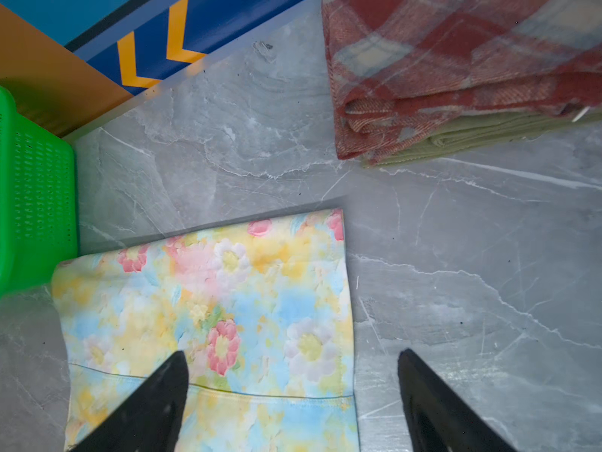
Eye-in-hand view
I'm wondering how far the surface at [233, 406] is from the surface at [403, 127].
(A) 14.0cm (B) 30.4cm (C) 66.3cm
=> B
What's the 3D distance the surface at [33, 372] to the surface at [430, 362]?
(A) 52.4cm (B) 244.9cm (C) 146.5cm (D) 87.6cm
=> A
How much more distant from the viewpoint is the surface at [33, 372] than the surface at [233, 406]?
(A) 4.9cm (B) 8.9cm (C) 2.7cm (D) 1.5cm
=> B
